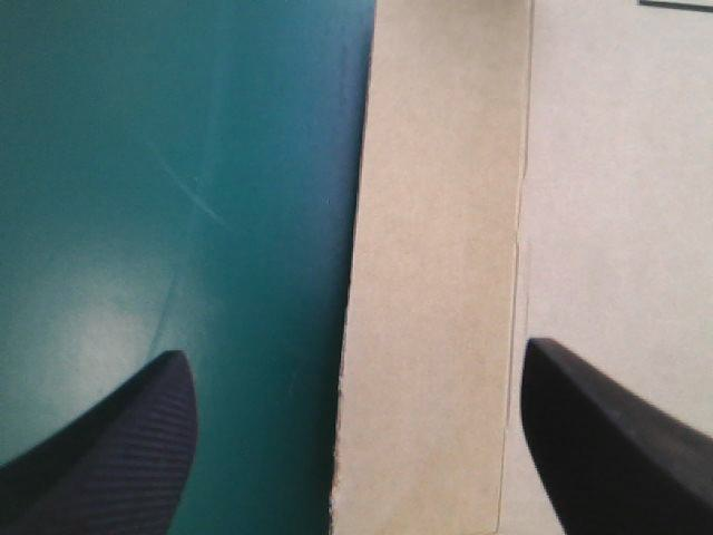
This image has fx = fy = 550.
**Please tell me the depth of the point at (138, 317) as seen from the camera.**
27.6 cm

**Roughly how far is the point at (136, 430) from the point at (138, 317) in the actual scene?**
19.9 cm

**How far from the camera would you say the point at (648, 78) is?**
30.3 cm

**distance camera the point at (644, 79)**
30.2 cm

**The point at (136, 430) or the point at (630, 203), farther from camera?**
The point at (630, 203)

**Estimate the camera's range to the point at (116, 196).**
28.5 cm

**Has the point at (689, 155) got more than 70 cm of space between it and the camera?**
Nope

